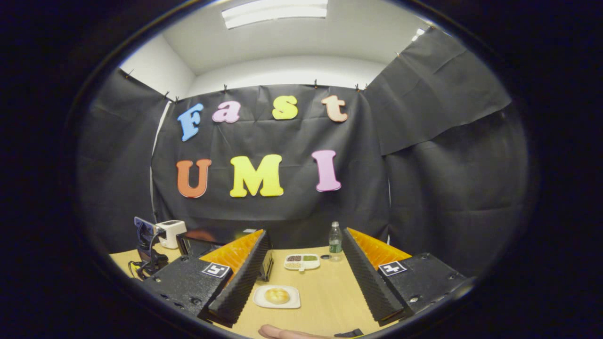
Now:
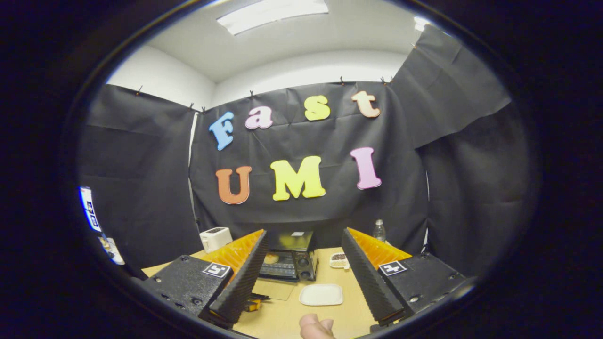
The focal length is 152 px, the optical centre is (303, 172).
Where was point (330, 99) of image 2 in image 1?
[300, 100]
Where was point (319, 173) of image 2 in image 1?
[279, 172]
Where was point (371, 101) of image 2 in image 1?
[340, 106]
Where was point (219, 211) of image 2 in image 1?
[176, 203]
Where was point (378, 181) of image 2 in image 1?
[337, 185]
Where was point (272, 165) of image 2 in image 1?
[232, 161]
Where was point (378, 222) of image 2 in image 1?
[334, 224]
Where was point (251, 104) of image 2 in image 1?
[223, 98]
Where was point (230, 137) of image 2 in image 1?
[195, 129]
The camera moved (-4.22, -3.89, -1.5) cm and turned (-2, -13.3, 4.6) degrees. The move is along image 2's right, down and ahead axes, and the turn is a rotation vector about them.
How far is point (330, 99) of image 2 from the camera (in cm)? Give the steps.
Same point in image 1: (300, 100)
Lens distortion: too large to triangulate
Estimated depth ≈ 111.8 cm
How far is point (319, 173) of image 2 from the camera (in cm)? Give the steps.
Same point in image 1: (279, 172)
Lens distortion: small
Corrected for the turn = (279, 172) rotated by (2, 13.3, -4.6) degrees = (314, 167)
Disparity in y = 167 - 173 = -6 px, too small to triangulate
Estimated depth ≈ 101.3 cm
